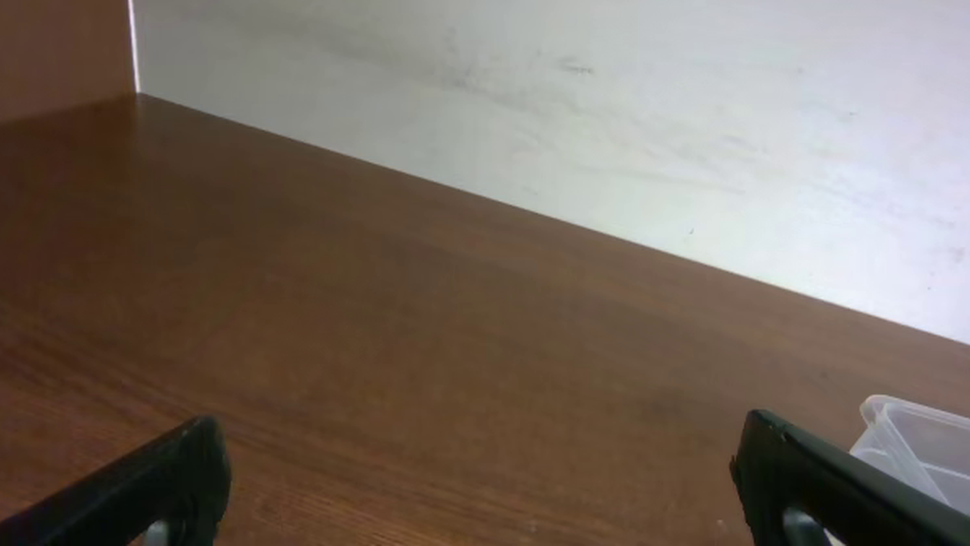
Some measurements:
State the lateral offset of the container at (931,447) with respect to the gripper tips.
Lining my fingers up with the container takes a sideways move of 0.243 m right.
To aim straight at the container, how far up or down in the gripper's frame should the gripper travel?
Viewed through the wrist-mounted camera, the container is displaced vertically from the gripper's boresight by 0.147 m down.
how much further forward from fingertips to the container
The gripper's remaining advance to be level with the container is 0.139 m.
